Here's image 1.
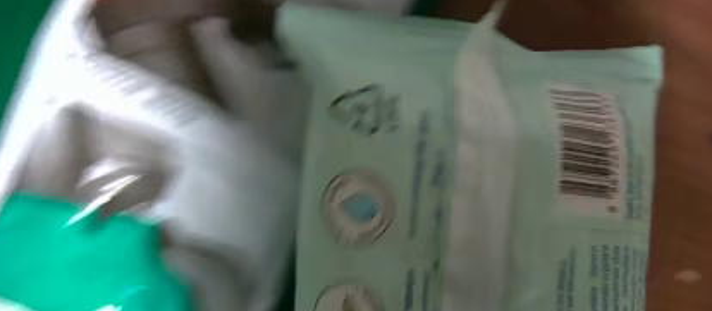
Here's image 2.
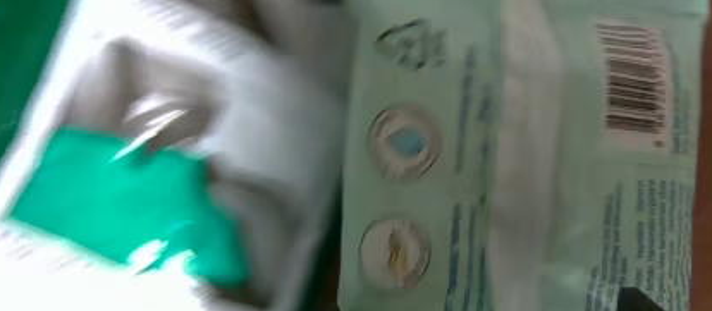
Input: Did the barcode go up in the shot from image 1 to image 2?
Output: Yes.
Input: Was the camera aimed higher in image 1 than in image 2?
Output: Yes.
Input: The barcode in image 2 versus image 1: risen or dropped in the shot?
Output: Risen.
